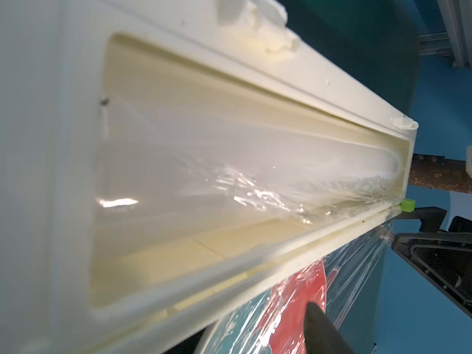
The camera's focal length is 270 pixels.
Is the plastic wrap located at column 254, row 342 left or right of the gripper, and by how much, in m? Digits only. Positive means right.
+0.018
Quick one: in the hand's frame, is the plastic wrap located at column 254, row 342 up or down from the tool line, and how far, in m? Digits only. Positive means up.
-0.153
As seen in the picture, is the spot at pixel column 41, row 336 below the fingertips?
yes
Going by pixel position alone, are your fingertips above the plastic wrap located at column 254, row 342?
yes
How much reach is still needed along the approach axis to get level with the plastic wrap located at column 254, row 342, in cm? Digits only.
7.3
